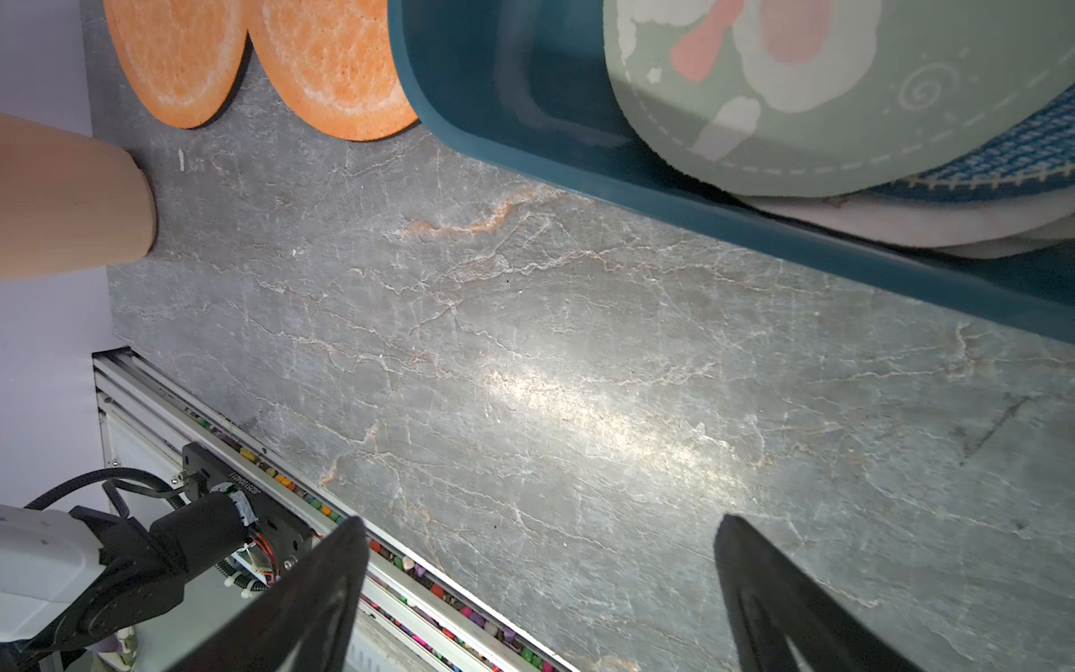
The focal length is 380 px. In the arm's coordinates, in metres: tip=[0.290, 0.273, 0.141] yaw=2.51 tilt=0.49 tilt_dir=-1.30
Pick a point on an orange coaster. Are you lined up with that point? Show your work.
Orange coaster: at (181, 40)
Going straight down, the gripper lands at: (627, 388)
Gap right in the picture ≈ -0.355 m
Gap up in the picture ≈ 0.224 m
Picture right, in the arm's axes = (cos(yaw), sin(yaw)) = (cos(2.51), sin(2.51)) = (-0.807, 0.590)
Picture up, in the arm's axes = (-sin(yaw), cos(yaw)) = (-0.590, -0.807)
Move = gap right * picture right + gap up * picture up = -0.355 * (-0.807, 0.590) + 0.224 * (-0.590, -0.807) = (0.154, -0.390) m
New position = tip + move = (0.290, 0.273) + (0.154, -0.390) = (0.444, -0.117) m
Distance to move = sqrt(0.154^2 + (-0.390)^2) = 0.419 m
Lined up (within 0.02 m)? 0.419 >= 0.02, so no
